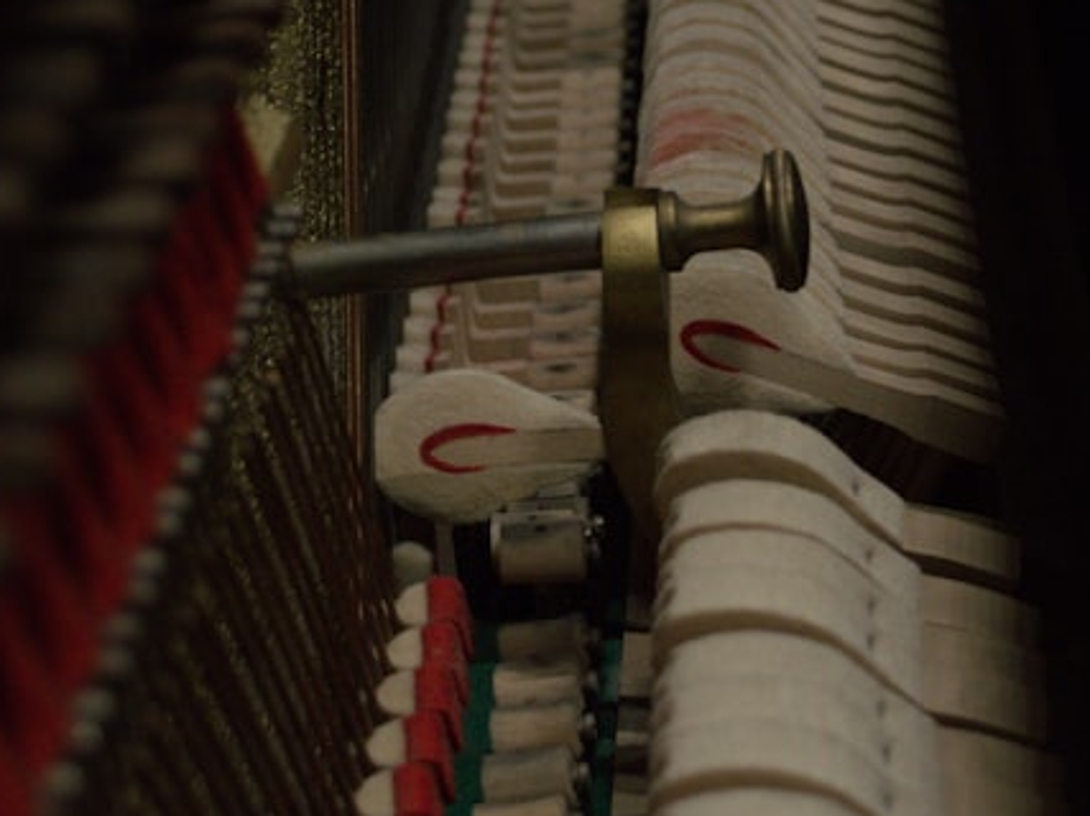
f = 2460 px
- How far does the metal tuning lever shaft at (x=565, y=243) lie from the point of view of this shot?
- 56.9cm.
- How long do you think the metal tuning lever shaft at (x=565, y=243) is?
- 12.0cm.
